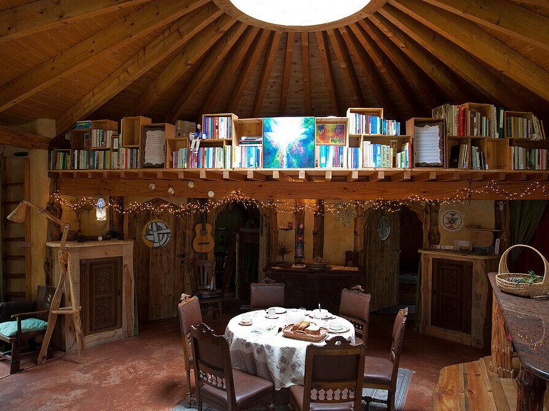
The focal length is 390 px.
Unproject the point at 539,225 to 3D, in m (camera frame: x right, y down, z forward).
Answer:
(4.02, 0.31, 5.89)

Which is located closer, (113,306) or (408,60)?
(408,60)

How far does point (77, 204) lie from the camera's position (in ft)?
19.8

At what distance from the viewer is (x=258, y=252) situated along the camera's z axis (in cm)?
907

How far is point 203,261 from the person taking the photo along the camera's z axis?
286 inches

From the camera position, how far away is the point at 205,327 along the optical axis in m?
3.24

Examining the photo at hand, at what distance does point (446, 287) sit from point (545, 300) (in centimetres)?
351

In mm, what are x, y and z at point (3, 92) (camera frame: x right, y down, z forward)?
(-3190, -1325, 4644)

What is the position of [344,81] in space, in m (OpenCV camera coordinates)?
(1.06, -1.87, 5.89)

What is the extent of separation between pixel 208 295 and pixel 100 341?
69.1 inches

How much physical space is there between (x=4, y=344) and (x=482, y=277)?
6885 millimetres

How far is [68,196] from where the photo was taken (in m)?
5.91

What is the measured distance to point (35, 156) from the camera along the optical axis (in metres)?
5.59

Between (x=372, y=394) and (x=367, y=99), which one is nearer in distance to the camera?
(x=372, y=394)

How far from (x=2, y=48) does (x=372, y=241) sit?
6467 mm

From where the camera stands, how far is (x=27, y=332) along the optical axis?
5002mm

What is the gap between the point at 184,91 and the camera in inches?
233

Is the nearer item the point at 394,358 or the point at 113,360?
the point at 394,358

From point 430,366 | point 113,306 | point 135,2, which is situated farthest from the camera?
point 113,306

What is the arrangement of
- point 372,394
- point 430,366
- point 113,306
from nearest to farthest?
point 372,394 < point 430,366 < point 113,306

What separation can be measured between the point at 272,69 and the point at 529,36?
10.3ft

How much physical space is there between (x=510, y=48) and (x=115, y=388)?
18.6ft

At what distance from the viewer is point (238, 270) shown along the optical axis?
9.09 meters
